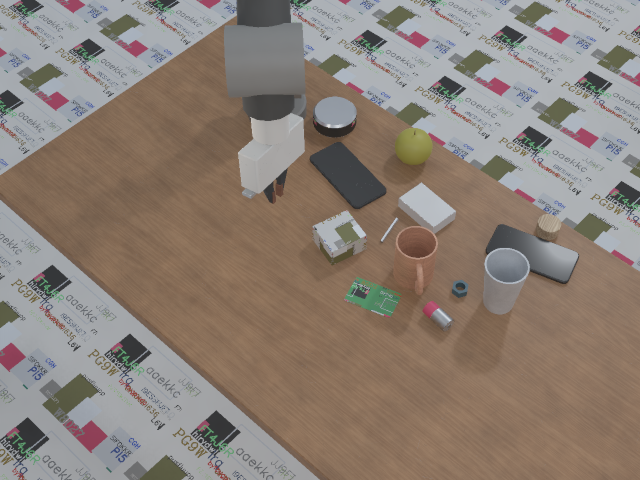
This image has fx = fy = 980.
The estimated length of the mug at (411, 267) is 0.11 m.
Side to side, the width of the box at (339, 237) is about 0.08 m.
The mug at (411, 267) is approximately 0.07 m in width.
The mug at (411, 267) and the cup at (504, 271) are 0.16 m apart.
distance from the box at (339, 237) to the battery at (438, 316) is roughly 0.22 m
